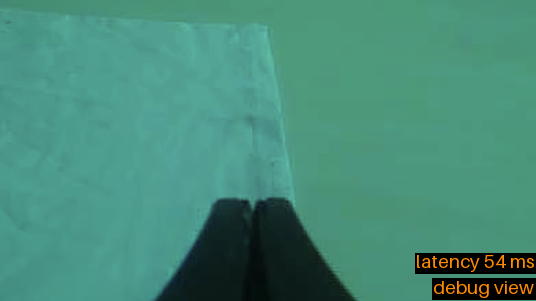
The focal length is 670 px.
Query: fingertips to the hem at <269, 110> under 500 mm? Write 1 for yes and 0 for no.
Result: 1
